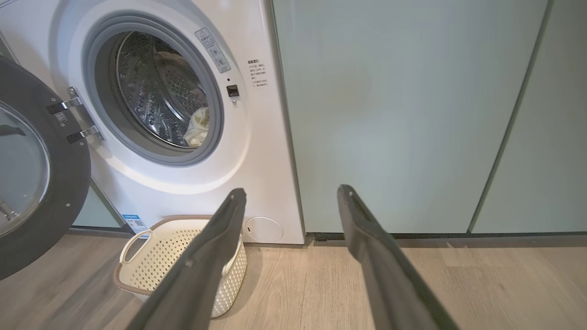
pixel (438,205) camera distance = 52.0 cm.
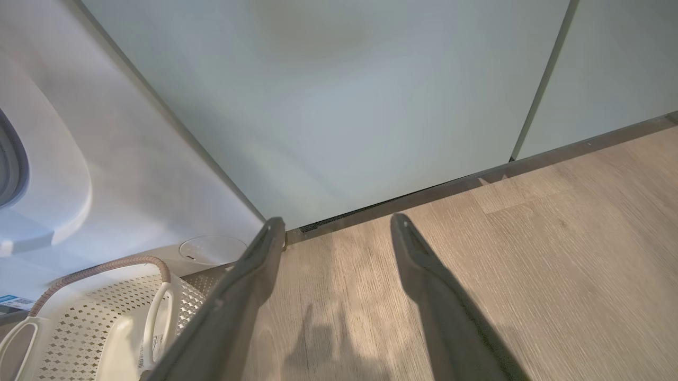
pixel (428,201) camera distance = 51.8 cm.
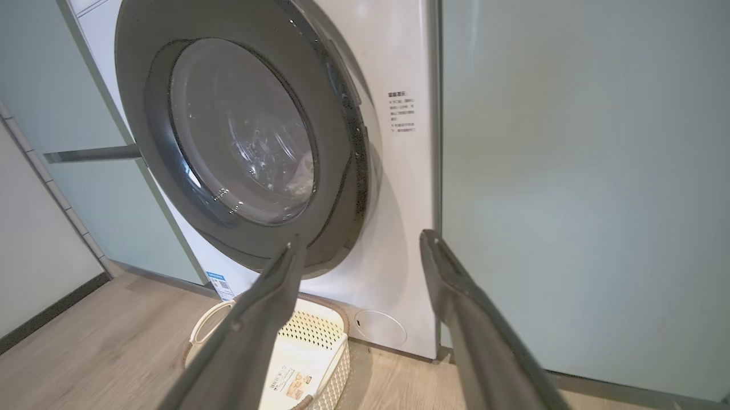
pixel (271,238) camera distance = 50.5 cm.
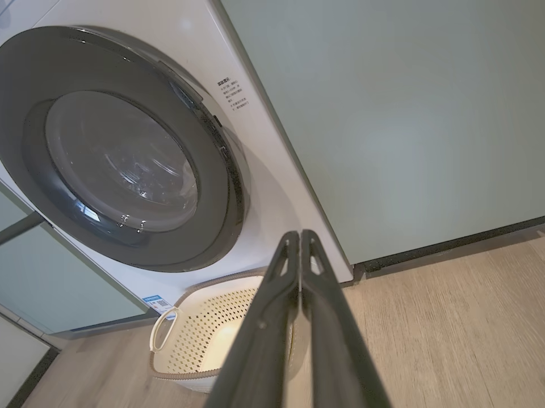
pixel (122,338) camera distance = 100.1 cm.
